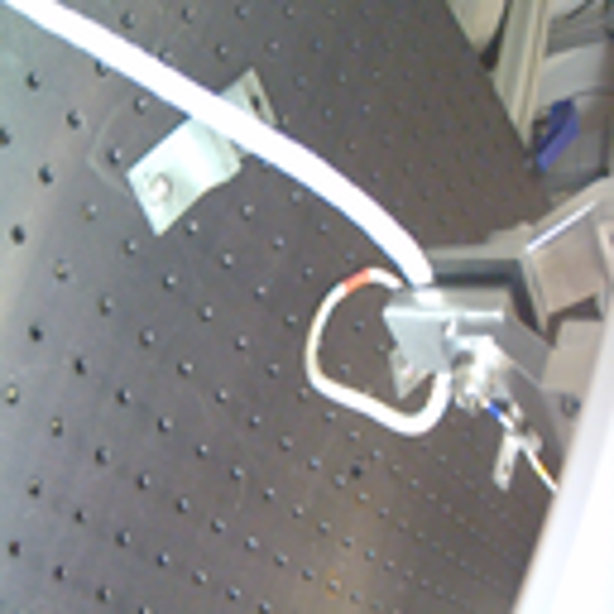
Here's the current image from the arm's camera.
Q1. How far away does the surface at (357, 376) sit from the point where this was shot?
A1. It's 33.6 cm away.

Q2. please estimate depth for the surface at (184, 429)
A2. About 26.1 cm.

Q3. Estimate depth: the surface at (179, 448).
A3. The surface at (179, 448) sits about 25.9 cm away.

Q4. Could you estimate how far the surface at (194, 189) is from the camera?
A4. Roughly 26.0 cm.

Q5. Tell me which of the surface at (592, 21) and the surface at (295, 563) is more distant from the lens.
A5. It's the surface at (592, 21).

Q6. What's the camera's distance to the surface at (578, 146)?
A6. Somewhere near 85.1 cm.

